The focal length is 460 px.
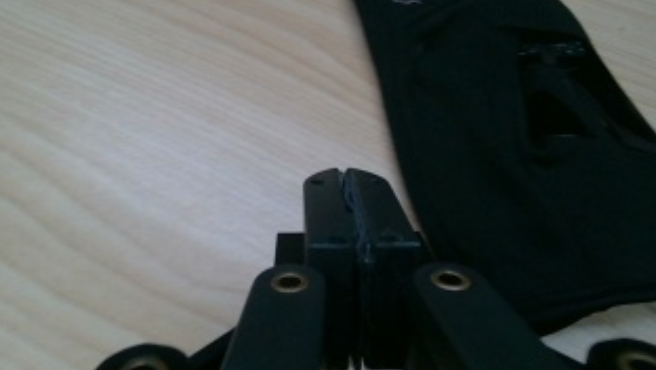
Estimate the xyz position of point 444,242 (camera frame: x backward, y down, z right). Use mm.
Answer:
(-145, 18, 36)

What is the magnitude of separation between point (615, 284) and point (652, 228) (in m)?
0.025

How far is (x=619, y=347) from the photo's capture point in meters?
0.058

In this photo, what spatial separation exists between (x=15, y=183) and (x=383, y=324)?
139 mm

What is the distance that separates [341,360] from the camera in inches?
3.08

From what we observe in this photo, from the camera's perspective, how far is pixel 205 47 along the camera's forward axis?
19.1 cm

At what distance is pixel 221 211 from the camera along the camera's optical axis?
0.152 meters

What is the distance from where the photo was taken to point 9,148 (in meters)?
0.157

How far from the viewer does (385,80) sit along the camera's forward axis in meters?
0.179

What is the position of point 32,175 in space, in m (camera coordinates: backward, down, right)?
(-0.152, -0.003, -0.102)

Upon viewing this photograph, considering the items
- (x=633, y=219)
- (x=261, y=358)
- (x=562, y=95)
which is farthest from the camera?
(x=562, y=95)

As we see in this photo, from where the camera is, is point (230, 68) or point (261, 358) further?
point (230, 68)

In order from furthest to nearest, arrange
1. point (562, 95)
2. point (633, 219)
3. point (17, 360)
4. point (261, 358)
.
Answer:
point (562, 95), point (633, 219), point (17, 360), point (261, 358)

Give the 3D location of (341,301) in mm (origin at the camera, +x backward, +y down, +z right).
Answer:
(-77, 19, 2)

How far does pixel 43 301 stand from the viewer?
0.430 feet

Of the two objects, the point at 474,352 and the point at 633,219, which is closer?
the point at 474,352

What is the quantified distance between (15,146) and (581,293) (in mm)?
192

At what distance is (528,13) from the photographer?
0.195 metres

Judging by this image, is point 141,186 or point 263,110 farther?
point 263,110

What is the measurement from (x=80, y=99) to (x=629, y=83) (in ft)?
0.759

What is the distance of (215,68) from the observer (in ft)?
0.609

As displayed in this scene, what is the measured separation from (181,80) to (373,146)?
0.081m

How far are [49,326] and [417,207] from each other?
11.7 centimetres
